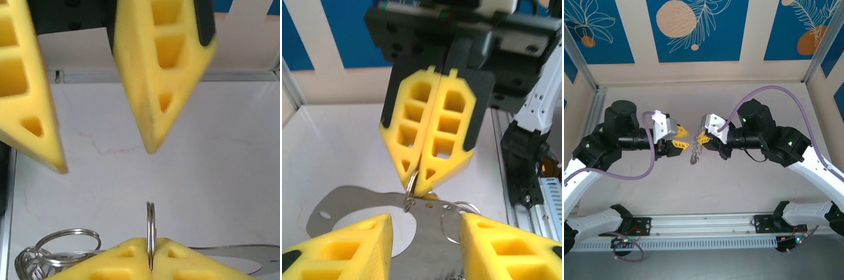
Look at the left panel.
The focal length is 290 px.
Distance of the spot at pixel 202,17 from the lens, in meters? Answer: about 0.091 m
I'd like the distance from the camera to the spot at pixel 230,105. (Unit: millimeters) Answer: about 702 mm
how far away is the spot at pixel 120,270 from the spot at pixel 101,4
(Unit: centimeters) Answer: about 11.1 cm
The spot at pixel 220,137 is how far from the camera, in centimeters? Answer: about 62.9 cm
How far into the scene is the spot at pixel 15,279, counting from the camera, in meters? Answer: about 0.404 m
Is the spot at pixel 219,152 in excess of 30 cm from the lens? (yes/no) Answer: yes
